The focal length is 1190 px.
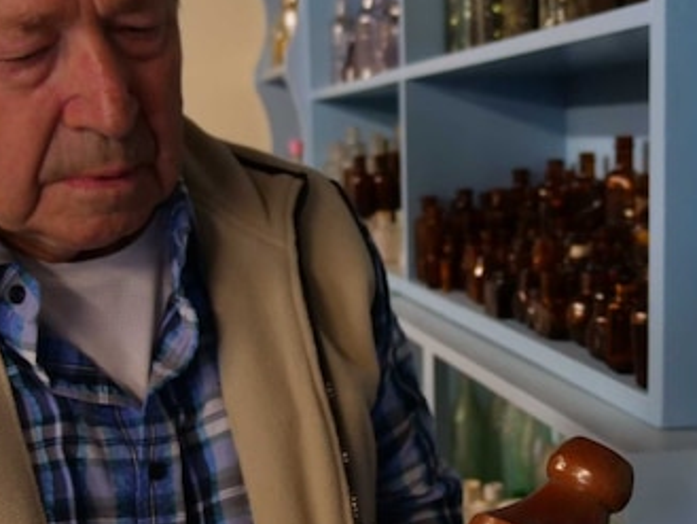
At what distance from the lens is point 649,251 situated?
1.17 metres

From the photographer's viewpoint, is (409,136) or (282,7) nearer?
(409,136)

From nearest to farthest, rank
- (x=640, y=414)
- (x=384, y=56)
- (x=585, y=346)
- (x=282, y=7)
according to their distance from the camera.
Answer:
(x=640, y=414) → (x=585, y=346) → (x=384, y=56) → (x=282, y=7)

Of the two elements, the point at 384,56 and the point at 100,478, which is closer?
the point at 100,478

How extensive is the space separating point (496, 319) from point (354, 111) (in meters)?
1.34

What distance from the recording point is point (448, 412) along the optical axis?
6.96 ft

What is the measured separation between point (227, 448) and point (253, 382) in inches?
2.3

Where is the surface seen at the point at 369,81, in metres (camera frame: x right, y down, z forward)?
(0.04, -0.34, 2.30)

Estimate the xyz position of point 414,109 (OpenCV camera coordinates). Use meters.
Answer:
(0.11, -0.26, 2.05)

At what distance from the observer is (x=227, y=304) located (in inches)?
40.5

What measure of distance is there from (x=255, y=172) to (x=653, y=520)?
490 millimetres

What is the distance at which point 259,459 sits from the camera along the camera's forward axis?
0.98 metres

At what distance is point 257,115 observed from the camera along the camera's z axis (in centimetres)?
372

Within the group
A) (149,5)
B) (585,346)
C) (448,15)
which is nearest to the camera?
(149,5)

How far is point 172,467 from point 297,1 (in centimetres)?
223

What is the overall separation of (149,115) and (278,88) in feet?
9.20

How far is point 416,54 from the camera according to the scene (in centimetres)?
210

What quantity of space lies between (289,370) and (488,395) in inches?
44.0

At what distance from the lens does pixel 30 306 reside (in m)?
0.93

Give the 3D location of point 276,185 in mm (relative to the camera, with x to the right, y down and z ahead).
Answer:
(-65, -70, 1125)

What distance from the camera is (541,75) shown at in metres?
1.89

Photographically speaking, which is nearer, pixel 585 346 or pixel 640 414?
pixel 640 414

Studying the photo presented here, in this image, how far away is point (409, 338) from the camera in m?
2.04
